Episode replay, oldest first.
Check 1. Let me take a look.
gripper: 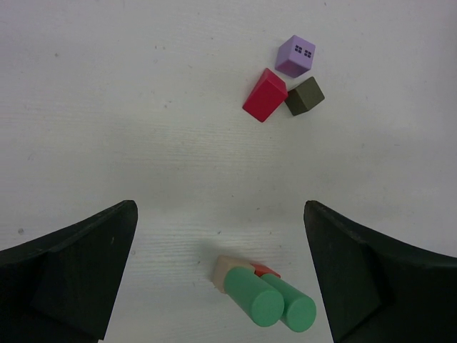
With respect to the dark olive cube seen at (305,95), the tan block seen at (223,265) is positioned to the left in the frame.
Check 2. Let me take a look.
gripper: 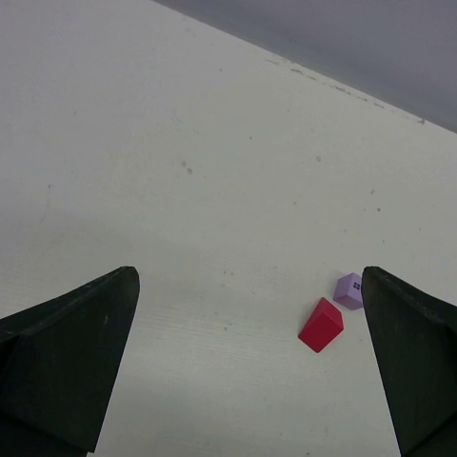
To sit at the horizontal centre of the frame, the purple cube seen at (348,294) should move left.
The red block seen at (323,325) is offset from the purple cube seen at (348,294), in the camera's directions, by 3 centimetres left, 3 centimetres down and 2 centimetres back.
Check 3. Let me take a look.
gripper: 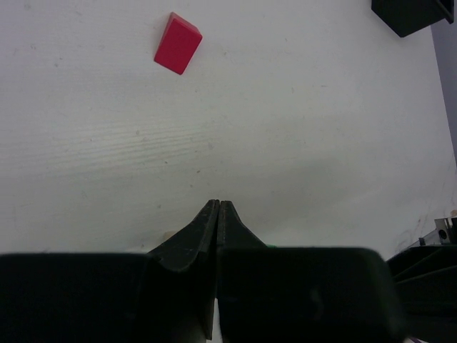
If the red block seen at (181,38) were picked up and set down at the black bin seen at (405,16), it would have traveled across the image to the right.
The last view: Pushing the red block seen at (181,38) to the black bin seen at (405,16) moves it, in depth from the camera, farther
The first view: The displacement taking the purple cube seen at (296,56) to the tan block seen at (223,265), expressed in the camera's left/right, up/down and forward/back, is 8 centimetres left, 21 centimetres down and 2 centimetres back.
